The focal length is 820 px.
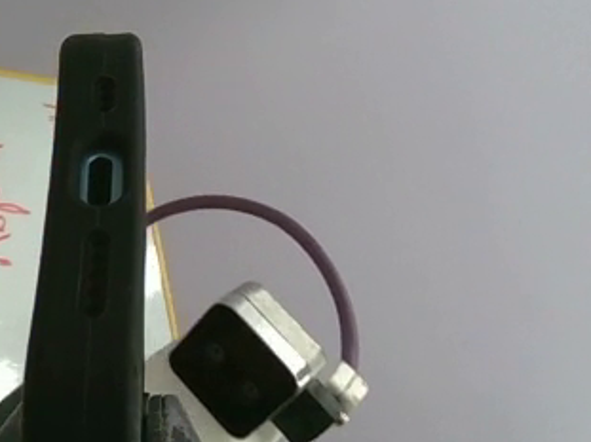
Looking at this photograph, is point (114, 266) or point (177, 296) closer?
point (114, 266)

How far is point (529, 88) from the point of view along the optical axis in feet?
2.894

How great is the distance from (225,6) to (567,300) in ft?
1.494

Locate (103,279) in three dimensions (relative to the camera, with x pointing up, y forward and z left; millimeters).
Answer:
(-7, 94, 23)

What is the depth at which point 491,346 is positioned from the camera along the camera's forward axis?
86.3 centimetres

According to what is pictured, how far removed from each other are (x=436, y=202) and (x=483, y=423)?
0.229m

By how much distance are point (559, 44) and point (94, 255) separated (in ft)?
2.822

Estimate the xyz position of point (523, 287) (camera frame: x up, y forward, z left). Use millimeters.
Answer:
(-69, 870, -223)

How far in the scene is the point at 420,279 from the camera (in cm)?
85.7

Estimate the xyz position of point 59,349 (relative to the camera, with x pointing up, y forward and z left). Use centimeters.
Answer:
(-1.5, 8.9, 2.7)

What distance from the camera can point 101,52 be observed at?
0.115 metres

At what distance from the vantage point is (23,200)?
649 millimetres

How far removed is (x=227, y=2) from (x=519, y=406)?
50.5 centimetres

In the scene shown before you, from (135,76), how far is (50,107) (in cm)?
62.9

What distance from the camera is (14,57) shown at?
81.4 cm

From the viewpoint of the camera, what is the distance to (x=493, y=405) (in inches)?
33.84

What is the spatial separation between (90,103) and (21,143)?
0.600 m

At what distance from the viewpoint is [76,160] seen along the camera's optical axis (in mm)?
104

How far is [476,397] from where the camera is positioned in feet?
2.814
